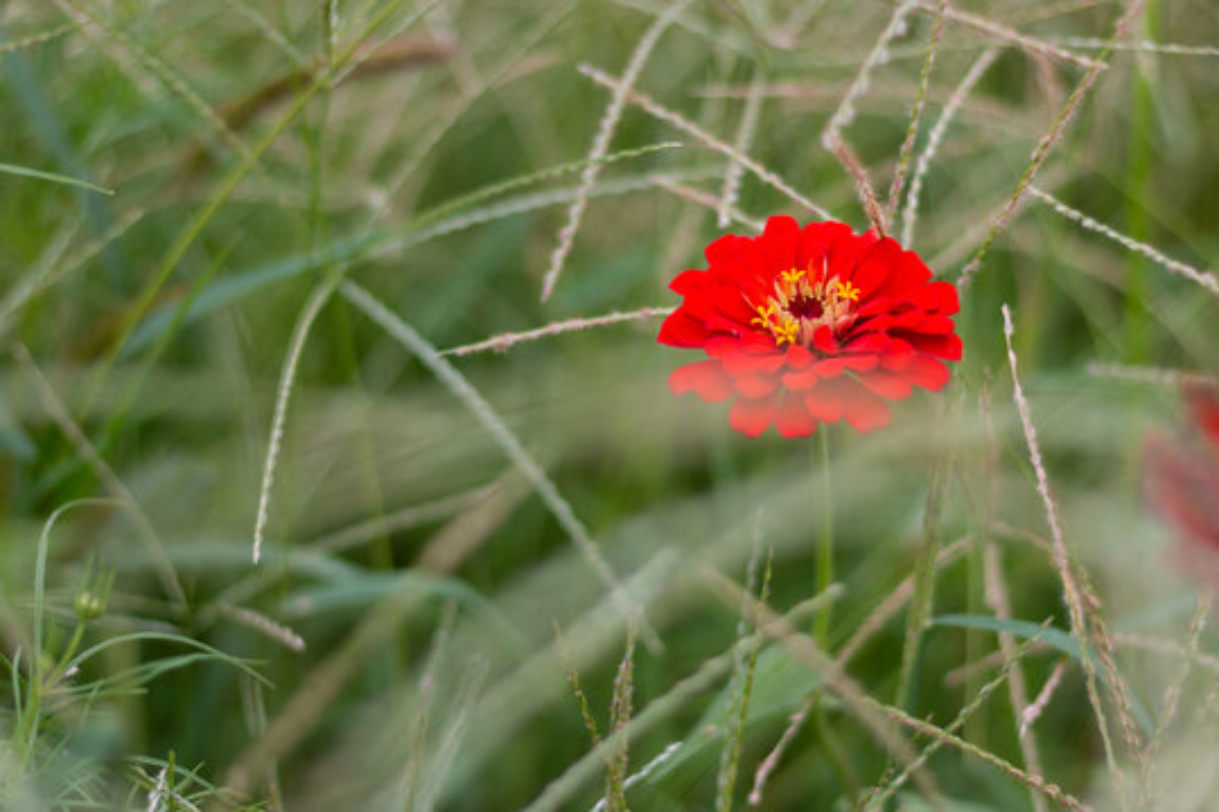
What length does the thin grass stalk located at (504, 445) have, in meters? Looks like 0.103 meters.
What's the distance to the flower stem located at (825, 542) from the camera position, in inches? I'd estimate 15.0 inches.
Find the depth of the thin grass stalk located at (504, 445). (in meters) Depth: 0.413 meters.
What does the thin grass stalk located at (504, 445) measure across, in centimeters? I'd put it at 0.4 centimeters.
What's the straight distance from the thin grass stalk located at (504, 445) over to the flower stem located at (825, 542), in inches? About 3.0 inches, straight-line.
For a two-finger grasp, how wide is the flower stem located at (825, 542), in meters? Somewhere near 0.003 meters.
